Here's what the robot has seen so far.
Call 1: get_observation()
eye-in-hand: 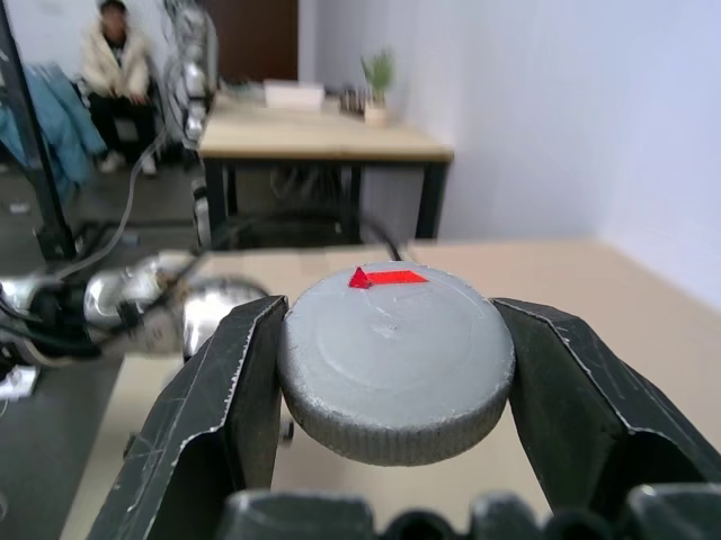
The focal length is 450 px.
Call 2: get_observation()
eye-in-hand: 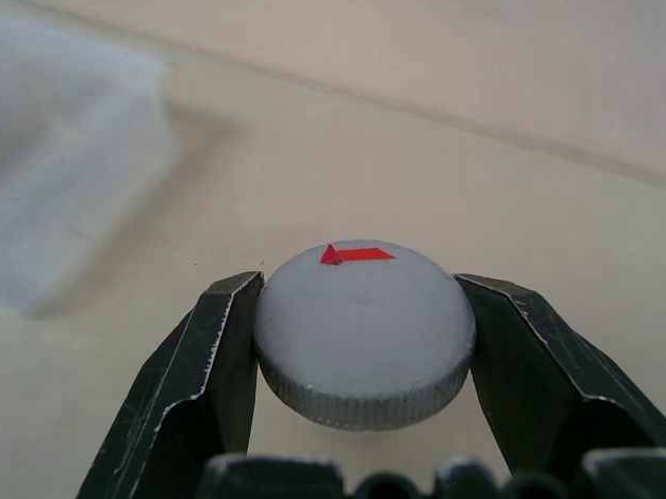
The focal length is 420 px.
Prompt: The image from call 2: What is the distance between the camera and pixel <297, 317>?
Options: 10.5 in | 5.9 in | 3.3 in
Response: 3.3 in

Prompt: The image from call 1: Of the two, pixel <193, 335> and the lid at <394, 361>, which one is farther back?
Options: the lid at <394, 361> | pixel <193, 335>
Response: pixel <193, 335>

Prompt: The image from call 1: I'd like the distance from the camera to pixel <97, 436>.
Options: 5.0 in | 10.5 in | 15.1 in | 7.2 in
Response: 15.1 in

